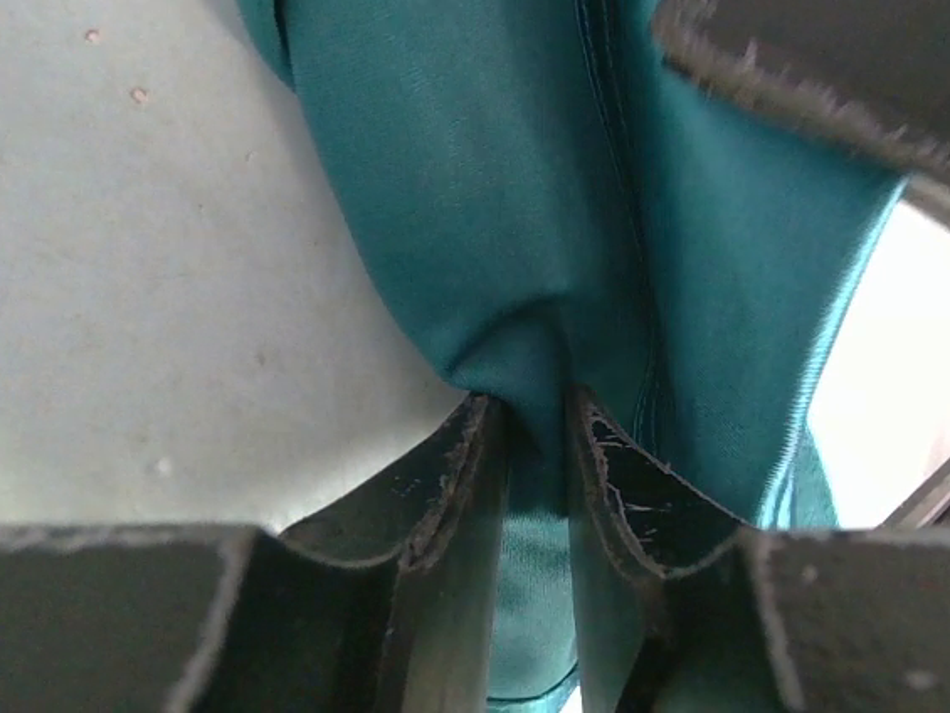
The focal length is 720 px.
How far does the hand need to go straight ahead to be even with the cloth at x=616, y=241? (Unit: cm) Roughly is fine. Around 2 centimetres forward.
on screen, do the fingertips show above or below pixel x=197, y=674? The fingertips appear above pixel x=197, y=674 in the image.
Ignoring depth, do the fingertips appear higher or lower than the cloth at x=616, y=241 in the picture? The fingertips are lower in the picture.
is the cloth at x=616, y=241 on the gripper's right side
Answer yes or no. Yes
